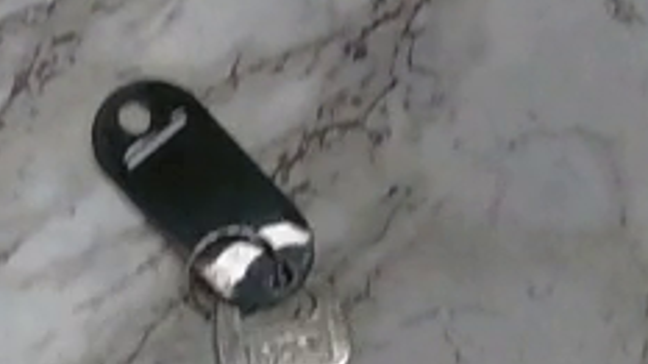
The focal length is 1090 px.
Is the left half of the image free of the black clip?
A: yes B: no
B
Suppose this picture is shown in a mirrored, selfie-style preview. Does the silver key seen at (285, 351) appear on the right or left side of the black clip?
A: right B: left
B
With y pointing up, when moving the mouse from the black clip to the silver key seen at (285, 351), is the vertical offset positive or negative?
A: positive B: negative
B
